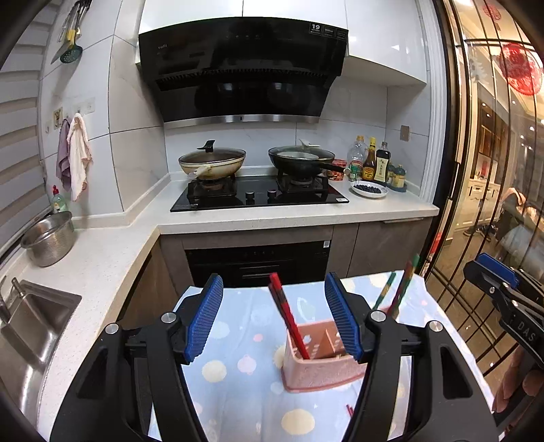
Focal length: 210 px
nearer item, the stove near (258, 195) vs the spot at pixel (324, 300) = spot at pixel (324, 300)
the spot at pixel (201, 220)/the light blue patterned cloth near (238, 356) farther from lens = spot at pixel (201, 220)
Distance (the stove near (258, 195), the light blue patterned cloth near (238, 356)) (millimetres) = 689
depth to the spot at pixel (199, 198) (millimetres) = 879
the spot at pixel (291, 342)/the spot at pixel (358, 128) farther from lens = spot at pixel (358, 128)
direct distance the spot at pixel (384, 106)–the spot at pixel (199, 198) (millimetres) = 1313
